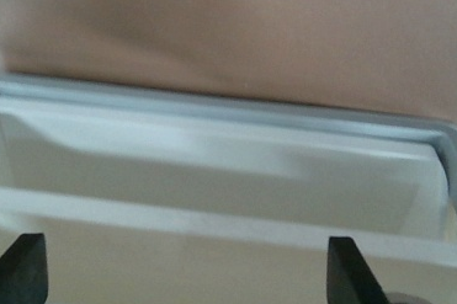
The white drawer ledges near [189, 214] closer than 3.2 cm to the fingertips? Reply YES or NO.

NO

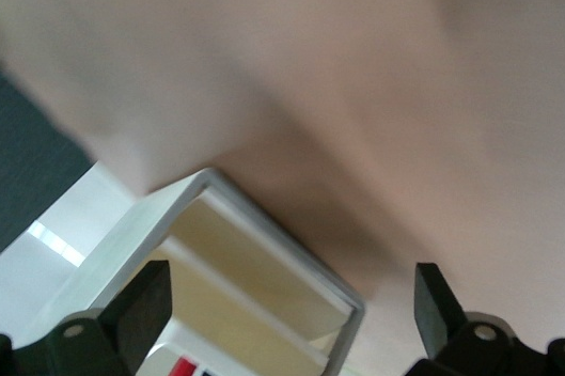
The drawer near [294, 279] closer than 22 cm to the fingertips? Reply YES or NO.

NO

